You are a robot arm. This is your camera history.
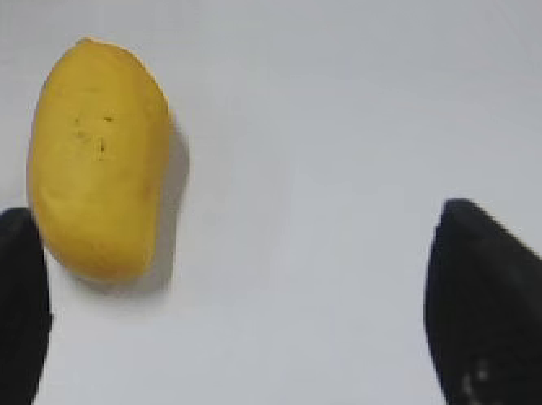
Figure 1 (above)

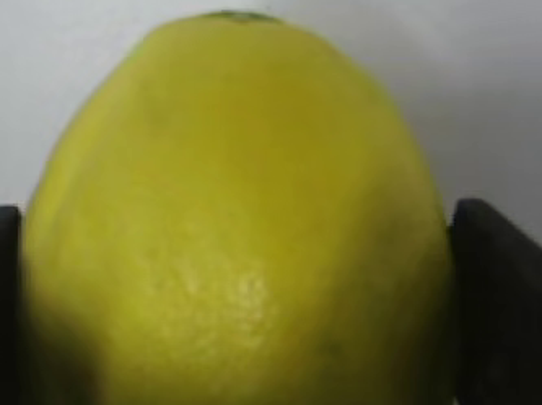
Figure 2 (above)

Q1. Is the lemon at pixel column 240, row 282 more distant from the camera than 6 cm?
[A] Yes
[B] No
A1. A

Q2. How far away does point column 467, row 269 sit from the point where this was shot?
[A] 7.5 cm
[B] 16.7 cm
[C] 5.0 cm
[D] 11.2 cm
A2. D

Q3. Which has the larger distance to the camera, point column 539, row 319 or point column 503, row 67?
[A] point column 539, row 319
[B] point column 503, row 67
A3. B

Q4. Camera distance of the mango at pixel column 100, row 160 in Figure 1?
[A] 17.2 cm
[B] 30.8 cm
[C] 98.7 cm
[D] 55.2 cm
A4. B

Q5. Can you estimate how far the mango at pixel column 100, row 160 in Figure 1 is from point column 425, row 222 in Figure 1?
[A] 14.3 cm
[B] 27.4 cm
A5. A

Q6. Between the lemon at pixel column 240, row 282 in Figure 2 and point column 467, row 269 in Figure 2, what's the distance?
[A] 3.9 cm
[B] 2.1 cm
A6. A

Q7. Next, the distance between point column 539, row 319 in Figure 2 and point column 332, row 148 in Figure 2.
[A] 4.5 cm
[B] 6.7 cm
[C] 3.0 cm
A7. C

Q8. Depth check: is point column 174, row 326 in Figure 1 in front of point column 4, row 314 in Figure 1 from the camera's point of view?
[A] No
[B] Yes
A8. A

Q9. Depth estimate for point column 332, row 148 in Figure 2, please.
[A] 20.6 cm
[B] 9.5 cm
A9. B

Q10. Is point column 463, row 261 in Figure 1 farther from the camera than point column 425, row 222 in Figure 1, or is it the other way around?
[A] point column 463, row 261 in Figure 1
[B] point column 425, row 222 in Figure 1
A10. B

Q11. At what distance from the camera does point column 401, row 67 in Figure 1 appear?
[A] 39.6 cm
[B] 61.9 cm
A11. A

